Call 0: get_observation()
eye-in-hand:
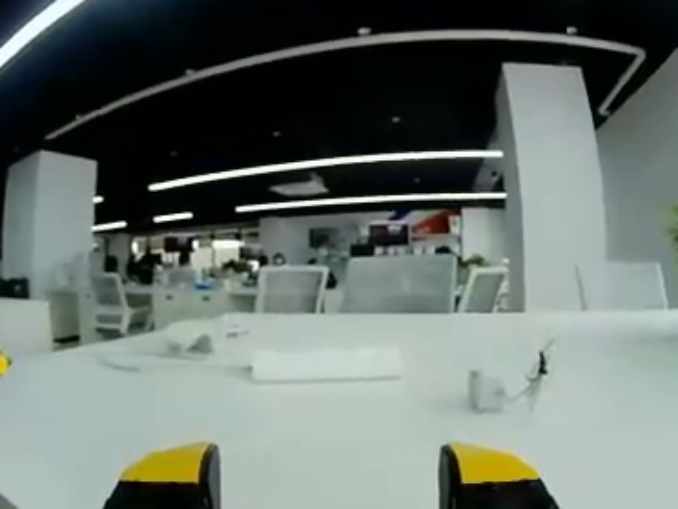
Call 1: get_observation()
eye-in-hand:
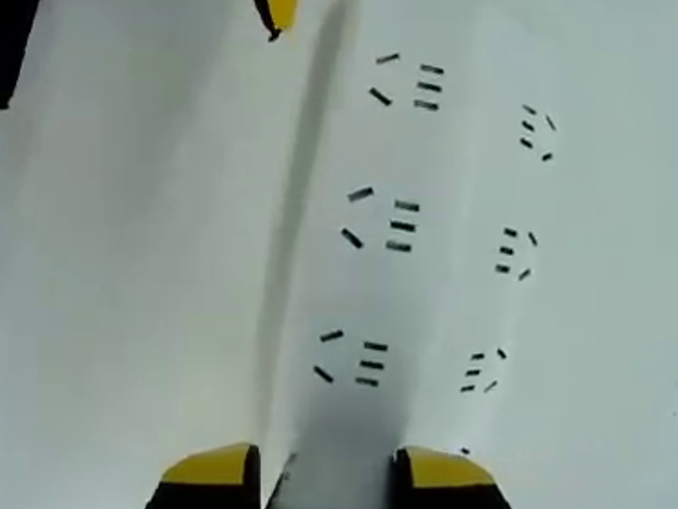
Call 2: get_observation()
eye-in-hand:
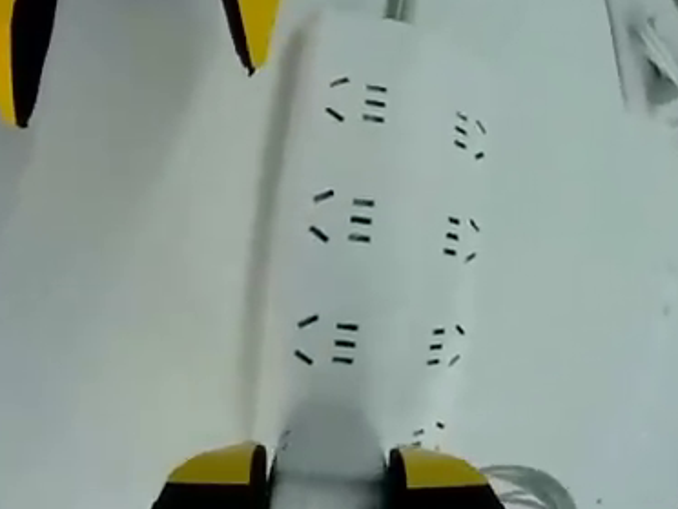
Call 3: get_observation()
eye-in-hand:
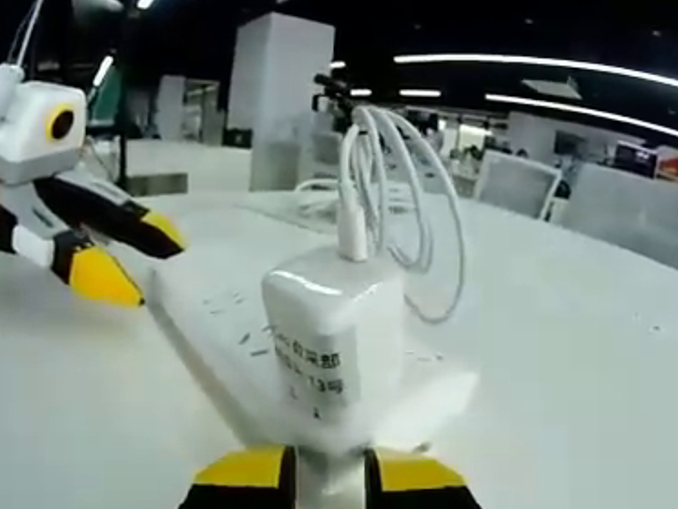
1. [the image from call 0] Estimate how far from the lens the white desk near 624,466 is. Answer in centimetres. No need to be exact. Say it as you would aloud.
Twenty centimetres.
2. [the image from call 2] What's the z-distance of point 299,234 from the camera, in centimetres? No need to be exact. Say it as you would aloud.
Fifteen centimetres.
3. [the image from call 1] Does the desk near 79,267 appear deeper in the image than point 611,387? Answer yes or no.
No.
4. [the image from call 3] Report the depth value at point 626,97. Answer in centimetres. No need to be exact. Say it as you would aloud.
Three hundred thirty-five centimetres.
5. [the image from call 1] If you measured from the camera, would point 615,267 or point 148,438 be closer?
Point 148,438.
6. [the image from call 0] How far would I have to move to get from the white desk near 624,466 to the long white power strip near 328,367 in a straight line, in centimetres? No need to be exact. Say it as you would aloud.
Forty centimetres.
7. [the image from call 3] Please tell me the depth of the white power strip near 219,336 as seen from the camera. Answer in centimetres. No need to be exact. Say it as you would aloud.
Eighteen centimetres.
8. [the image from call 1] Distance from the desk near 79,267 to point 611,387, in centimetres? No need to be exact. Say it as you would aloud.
Thirty-one centimetres.
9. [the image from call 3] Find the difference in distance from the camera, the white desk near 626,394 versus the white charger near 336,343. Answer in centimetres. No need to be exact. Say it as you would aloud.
Nine centimetres.
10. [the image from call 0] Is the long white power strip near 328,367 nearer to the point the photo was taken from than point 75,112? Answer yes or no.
Yes.
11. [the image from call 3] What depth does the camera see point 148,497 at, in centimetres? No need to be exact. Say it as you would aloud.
Eleven centimetres.
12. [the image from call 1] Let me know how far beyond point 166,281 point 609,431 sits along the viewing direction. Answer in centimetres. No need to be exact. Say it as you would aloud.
Seven centimetres.
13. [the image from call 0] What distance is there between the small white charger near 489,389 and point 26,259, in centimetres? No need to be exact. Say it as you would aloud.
Four hundred eighty-eight centimetres.
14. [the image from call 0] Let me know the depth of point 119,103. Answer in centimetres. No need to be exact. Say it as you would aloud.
Three hundred twenty-two centimetres.
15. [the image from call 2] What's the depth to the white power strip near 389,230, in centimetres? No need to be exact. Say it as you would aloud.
Fifteen centimetres.
